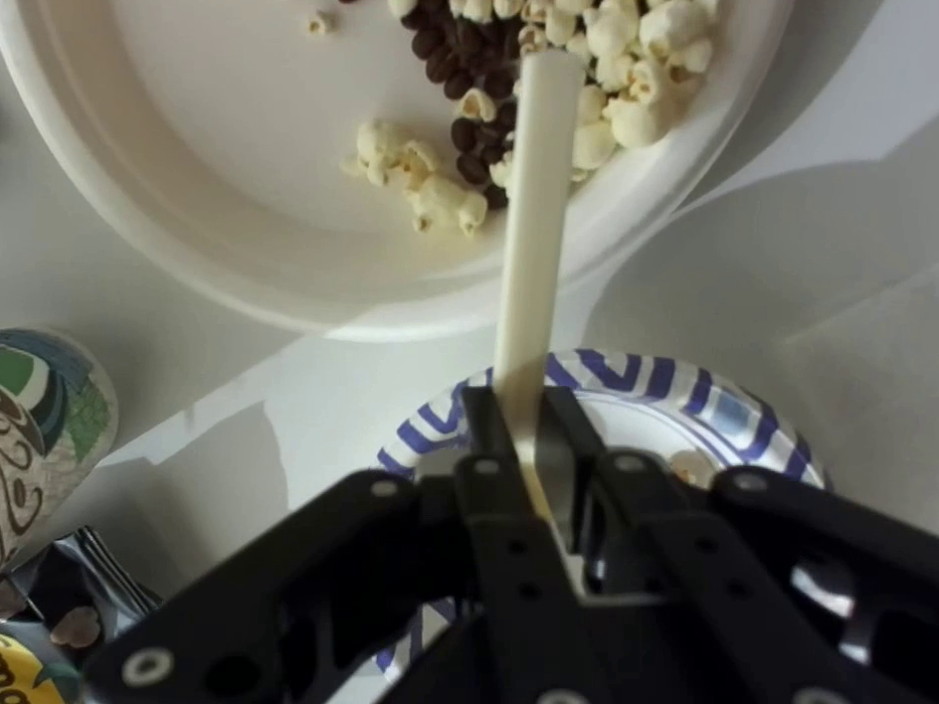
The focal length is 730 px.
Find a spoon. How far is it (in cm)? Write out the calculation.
Location: (539, 207)
Endpoints: (502, 282), (558, 286)
Size in the image = sqrt((558 - 502)^2 + (286 - 282)^2) = 56 px
Real size: about 1.2 cm
Distance = focal length * real size / size in the image = 730 * 1.2 / 56 = 15.6 cm
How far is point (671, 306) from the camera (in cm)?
22.8
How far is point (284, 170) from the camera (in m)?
0.239
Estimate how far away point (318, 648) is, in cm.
10.3
